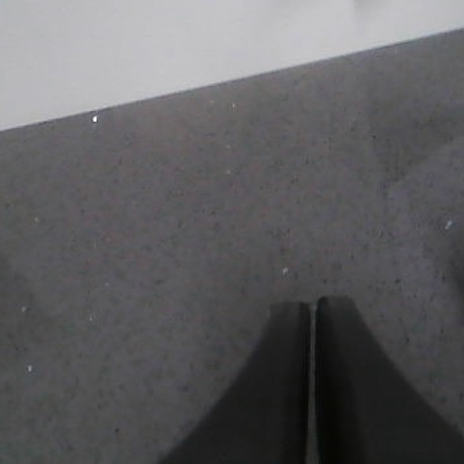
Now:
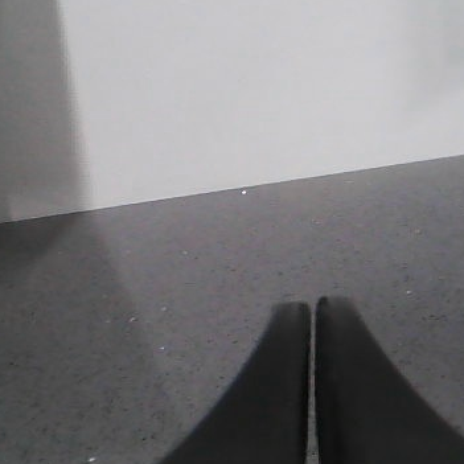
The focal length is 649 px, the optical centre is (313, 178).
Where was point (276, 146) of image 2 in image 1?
[127, 63]
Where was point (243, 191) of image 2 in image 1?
[94, 116]
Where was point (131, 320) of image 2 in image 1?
out of view
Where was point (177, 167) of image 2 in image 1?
[13, 94]
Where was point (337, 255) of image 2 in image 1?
[209, 219]
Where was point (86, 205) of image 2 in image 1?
out of view
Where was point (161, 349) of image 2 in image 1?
[30, 370]
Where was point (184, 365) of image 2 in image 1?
[58, 391]
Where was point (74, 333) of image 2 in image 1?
out of view
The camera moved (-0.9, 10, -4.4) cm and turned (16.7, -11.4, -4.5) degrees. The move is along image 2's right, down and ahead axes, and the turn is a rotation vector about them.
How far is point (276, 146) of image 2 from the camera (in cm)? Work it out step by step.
In image 1: (127, 63)
Lens distortion: small
With the camera's turn undone = (127, 63) rotated by (-16.7, 11.4, 4.5) degrees = (265, 246)
Shift in y = 246 - 146 = 100 px
Pixels from centre = 246 - 178 = 68 px
Depth = (focal length * move down - pixels from centre * move ahead) / shift = (649 * 10 - 68 * (-4.4)) / 100 = (6490 - (-299.2)) / 100 = 6789.2 / 100 = 67.9 cm
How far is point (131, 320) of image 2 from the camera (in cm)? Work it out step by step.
In image 1: out of view, so can't triangulate
Estimated depth ≈ 43.4 cm
